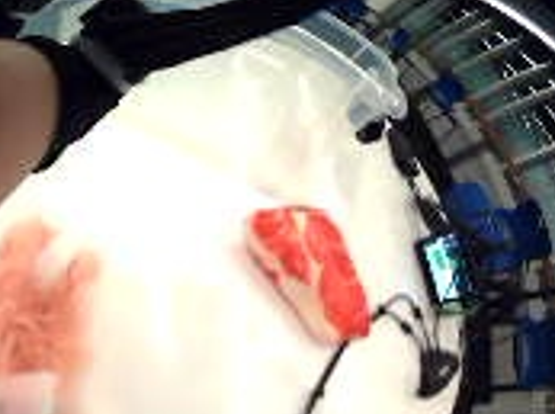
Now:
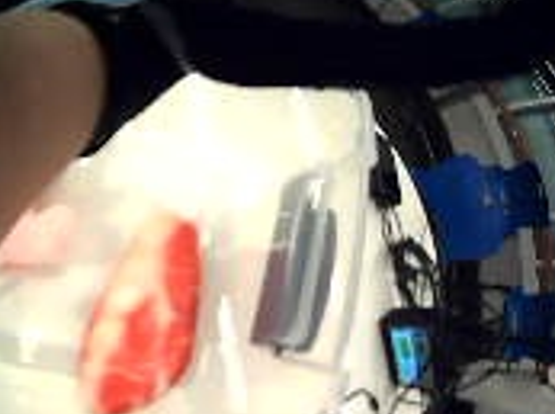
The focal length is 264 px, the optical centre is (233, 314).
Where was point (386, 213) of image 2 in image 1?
[406, 179]
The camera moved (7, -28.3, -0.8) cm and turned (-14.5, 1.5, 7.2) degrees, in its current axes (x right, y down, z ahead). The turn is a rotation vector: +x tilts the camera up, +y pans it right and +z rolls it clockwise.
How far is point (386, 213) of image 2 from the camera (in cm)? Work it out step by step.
Same point in image 1: (406, 179)
Lens distortion: too large to triangulate
Depth ≈ 37.4 cm
